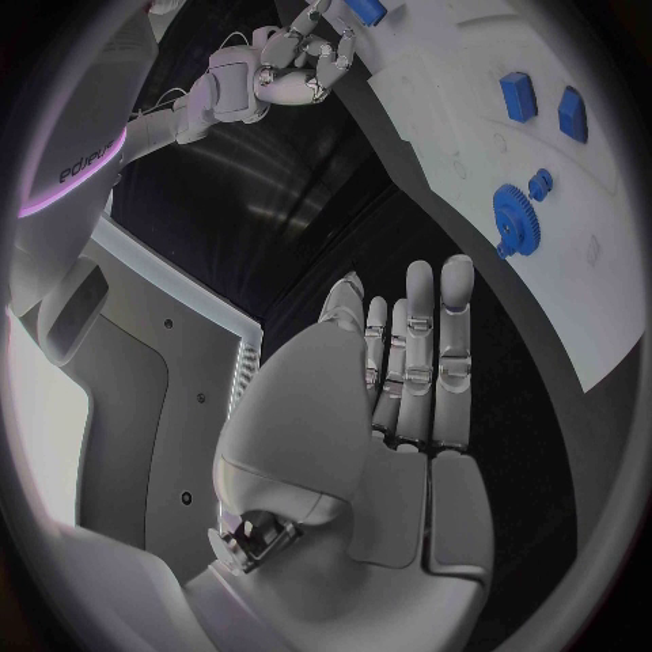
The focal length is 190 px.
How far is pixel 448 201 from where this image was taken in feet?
0.78

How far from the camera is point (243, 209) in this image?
1028 mm

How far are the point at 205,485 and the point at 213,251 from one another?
4.529 feet

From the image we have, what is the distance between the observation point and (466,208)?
0.19 meters

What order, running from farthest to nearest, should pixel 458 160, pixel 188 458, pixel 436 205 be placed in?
pixel 188 458, pixel 436 205, pixel 458 160

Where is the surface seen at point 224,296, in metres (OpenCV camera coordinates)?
(-0.873, -0.226, 1.425)

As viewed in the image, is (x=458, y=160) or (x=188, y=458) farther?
(x=188, y=458)

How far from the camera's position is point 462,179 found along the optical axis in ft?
0.53

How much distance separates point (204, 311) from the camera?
121.7 cm

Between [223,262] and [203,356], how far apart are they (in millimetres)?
582

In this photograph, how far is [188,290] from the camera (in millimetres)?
1147

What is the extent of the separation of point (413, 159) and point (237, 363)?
146.2 cm

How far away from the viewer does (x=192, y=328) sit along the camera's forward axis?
1.14 meters

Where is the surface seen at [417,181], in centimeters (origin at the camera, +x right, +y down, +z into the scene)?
(20.7, -27.2, 33.9)

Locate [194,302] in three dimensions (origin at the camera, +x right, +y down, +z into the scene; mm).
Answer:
(-995, -166, 1175)

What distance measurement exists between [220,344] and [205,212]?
0.77m

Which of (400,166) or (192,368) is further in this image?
(192,368)

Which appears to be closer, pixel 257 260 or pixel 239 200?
pixel 239 200

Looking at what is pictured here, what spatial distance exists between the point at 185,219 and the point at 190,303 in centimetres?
49.0

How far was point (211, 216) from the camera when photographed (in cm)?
100.0

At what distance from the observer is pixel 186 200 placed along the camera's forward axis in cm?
87.2

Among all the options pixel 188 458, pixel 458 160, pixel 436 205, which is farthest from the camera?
pixel 188 458

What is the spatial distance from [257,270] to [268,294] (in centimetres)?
20.7
